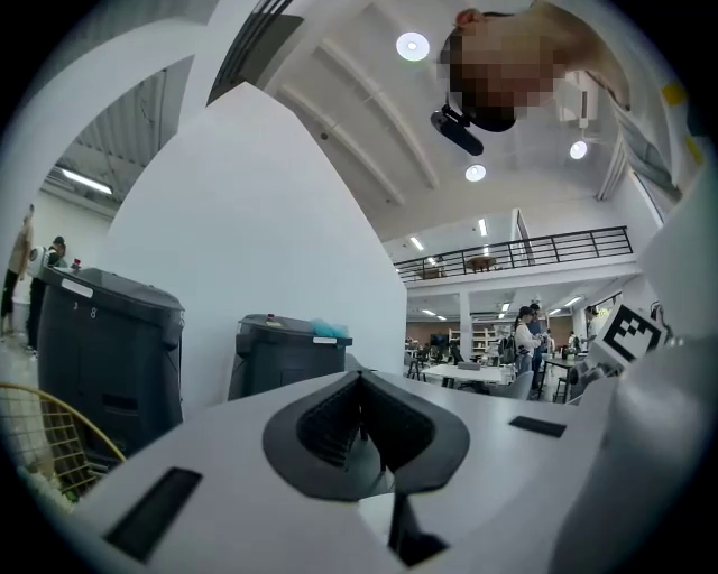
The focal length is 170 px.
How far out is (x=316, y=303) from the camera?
1.683m

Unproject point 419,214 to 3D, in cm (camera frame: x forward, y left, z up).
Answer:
(577.8, -228.6, 272.5)

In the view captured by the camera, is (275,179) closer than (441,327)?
Yes

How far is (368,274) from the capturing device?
2.426 meters

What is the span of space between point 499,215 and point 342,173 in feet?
18.550

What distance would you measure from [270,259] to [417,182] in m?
6.003

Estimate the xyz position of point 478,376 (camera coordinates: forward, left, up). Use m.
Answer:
(1.210, -1.070, -0.779)

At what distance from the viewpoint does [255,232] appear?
1251mm

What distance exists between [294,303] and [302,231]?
0.721 m

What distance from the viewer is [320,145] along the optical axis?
4078 millimetres

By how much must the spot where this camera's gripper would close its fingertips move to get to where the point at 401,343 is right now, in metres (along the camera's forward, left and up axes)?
(2.908, -0.809, -0.982)

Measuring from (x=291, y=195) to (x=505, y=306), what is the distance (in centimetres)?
676.6

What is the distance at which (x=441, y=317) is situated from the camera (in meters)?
7.452

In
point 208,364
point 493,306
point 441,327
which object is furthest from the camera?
point 441,327

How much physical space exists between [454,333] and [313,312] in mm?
7419

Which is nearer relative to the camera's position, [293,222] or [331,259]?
[293,222]

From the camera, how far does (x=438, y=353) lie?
6903 millimetres

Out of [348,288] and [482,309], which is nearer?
[348,288]

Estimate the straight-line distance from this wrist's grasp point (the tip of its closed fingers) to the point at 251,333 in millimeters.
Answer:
696

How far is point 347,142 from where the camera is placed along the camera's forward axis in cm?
399.8

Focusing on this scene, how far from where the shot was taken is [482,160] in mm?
3832

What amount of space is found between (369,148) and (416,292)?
471.5 cm

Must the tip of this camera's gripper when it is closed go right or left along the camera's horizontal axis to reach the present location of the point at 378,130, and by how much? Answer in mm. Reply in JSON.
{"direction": "right", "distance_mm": 595}

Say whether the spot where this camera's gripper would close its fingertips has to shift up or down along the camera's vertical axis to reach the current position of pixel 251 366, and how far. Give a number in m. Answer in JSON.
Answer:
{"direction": "down", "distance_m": 0.262}

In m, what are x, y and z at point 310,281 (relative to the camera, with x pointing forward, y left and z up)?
(1.643, 0.464, 0.062)

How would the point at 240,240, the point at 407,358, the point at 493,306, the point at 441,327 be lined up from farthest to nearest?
the point at 441,327 > the point at 493,306 > the point at 407,358 > the point at 240,240

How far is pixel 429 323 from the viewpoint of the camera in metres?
7.853
